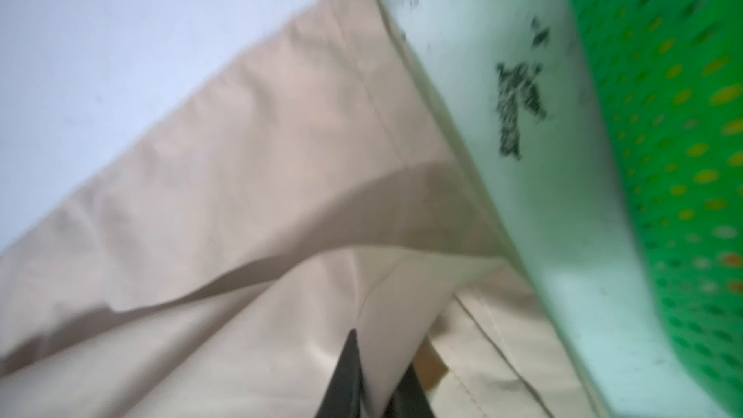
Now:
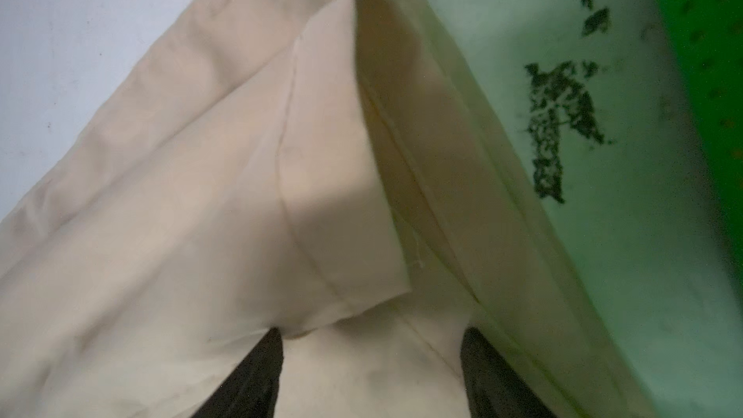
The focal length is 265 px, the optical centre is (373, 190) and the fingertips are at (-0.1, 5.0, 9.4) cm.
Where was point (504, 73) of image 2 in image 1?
[480, 70]
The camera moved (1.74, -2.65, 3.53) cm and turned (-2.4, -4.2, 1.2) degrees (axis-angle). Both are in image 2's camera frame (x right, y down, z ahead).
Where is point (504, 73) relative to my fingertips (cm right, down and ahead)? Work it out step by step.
Same point in image 1: (480, 70)
Lens distortion: small, but non-square pixels can throw off triangulation
Depth by eye ≈ 9.8 cm
Right of the camera ≈ 4.8 cm
Down from the camera ≈ -4.1 cm
Offset = (right, down, depth) − fingertips = (4.8, -4.1, 9.8) − (-0.1, 5.0, 9.4) = (4.9, -9.1, 0.4) cm
Between the fingers? no
